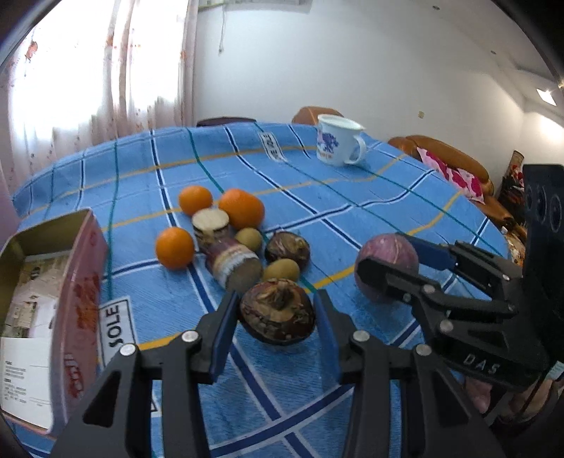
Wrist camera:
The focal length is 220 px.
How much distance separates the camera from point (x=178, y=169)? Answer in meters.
0.330
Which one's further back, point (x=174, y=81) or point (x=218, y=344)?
point (x=174, y=81)
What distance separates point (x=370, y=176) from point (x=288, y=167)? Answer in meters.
0.170
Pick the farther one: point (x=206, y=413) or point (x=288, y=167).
point (x=288, y=167)
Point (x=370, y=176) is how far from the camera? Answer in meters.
0.393
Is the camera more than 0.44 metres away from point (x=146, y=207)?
no
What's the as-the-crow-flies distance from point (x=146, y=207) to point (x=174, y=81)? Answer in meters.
2.104
